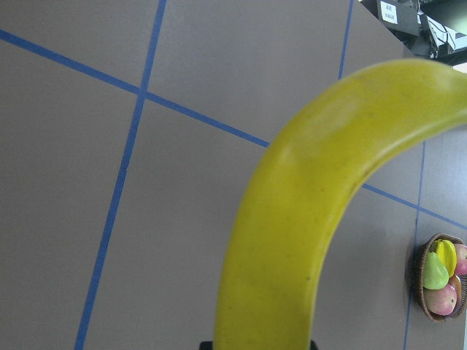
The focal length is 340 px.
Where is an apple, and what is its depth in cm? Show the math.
Pixel: (440, 300)
Edge pixels: (426, 304), (456, 297)
Span in pixels = sqrt((456 - 426)**2 + (304 - 297)**2) = 31 px
Actual span ~ 7.6 cm
Depth = focal length * actual span / span in pixels = 340 * 7.6 / 31 = 83.4 cm
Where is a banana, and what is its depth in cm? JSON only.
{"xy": [392, 105], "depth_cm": 11.1}
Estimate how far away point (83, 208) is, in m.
0.403
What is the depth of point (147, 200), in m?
0.451
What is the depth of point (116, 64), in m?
0.429
